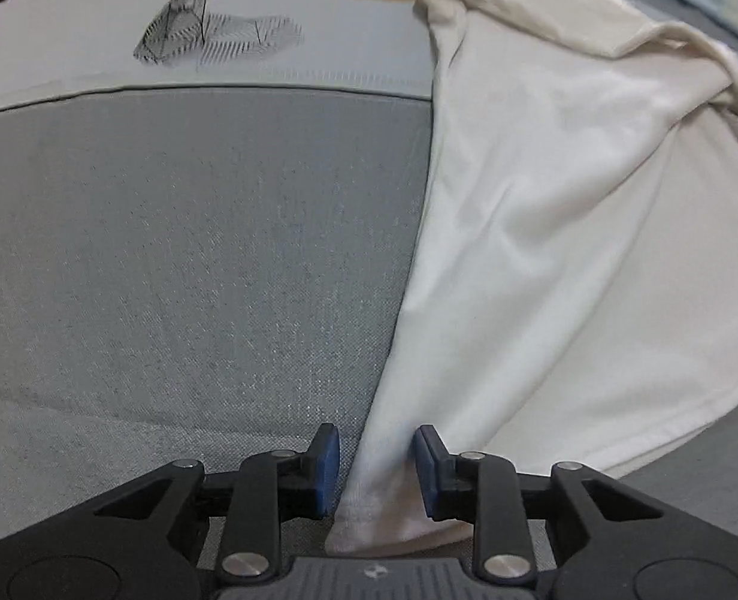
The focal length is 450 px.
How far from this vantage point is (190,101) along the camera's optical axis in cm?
24.9

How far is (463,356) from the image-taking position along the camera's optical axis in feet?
0.598

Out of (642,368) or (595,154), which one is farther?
(595,154)

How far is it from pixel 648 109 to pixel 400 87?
7.44 inches

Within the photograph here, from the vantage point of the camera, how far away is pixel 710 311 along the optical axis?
0.733 feet

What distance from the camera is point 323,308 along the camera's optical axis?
211 mm

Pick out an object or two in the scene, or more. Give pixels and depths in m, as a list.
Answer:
- white garment (572,226): 0.219 m
- deer drawing (200,29): 0.279 m

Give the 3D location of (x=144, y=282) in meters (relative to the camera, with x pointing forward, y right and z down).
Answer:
(0.202, -0.111, -0.010)

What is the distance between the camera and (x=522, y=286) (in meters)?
0.198

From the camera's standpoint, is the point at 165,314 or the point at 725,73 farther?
the point at 725,73

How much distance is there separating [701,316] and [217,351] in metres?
0.276

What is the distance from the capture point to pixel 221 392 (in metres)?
0.189

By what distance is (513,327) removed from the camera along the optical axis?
192 millimetres

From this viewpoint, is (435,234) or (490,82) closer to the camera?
(435,234)

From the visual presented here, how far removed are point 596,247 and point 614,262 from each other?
0.013 m

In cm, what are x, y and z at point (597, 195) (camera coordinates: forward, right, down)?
(22.5, 12.8, -6.1)

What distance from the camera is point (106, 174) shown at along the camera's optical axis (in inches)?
8.77

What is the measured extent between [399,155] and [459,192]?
0.050 meters
